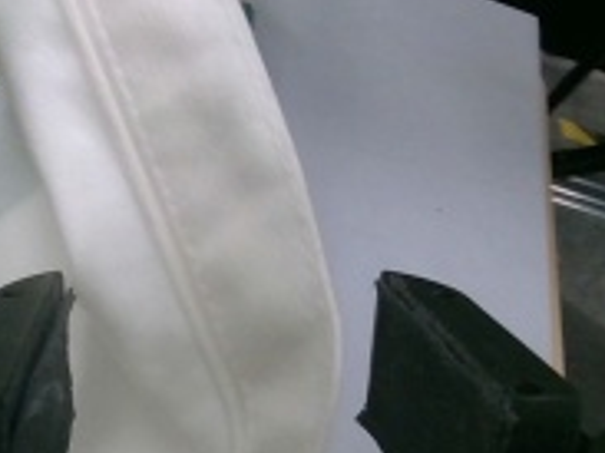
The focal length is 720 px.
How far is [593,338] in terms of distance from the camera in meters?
0.42

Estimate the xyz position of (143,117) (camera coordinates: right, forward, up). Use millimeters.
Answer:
(-26, 114, 18)

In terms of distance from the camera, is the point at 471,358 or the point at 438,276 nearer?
the point at 471,358

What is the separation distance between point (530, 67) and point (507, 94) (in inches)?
1.13

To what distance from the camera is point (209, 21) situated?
0.415 ft

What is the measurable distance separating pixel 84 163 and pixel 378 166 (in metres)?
0.21

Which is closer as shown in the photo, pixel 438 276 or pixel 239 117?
pixel 239 117

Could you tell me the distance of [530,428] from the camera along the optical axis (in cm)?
7.5

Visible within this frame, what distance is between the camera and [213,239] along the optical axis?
0.371ft

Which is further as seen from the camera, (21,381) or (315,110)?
(315,110)

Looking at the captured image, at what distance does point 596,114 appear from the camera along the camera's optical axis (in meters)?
1.64

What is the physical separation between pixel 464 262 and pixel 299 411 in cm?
20.0

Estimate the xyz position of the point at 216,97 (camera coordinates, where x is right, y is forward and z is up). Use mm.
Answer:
(-14, 119, 21)

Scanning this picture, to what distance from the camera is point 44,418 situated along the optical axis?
0.08 metres

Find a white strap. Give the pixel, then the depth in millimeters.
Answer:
[196, 219], 113 millimeters

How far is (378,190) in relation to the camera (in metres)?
0.31

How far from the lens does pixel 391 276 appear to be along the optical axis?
10.6 cm
